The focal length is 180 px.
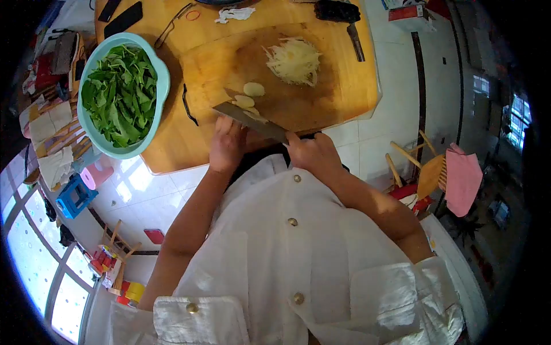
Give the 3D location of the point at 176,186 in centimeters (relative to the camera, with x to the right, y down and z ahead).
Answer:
(-77.5, 15.3, 135.0)

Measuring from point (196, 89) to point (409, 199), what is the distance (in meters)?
1.483

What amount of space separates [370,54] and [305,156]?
39.5 centimetres

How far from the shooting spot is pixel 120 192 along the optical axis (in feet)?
6.976

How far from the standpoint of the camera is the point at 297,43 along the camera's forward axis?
309 mm

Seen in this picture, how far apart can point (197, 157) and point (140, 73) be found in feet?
0.940

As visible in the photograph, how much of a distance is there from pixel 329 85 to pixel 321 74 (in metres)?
0.036

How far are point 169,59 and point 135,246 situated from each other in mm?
2278

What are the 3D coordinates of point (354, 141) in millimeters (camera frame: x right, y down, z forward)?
(714, -222, 1302)

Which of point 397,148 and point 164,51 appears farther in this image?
point 397,148

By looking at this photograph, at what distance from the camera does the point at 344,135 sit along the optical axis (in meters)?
1.306

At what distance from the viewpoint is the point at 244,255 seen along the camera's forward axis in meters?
0.152

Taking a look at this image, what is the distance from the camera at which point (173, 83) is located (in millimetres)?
364

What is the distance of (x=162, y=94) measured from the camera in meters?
0.276

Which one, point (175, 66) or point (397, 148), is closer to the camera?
point (175, 66)

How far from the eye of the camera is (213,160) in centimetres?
34.9

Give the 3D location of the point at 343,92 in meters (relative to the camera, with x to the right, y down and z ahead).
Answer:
(0.201, -0.199, 0.401)

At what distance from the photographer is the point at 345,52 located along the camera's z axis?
1.166 feet

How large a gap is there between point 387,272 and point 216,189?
0.322m

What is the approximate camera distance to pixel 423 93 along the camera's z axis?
1097 millimetres
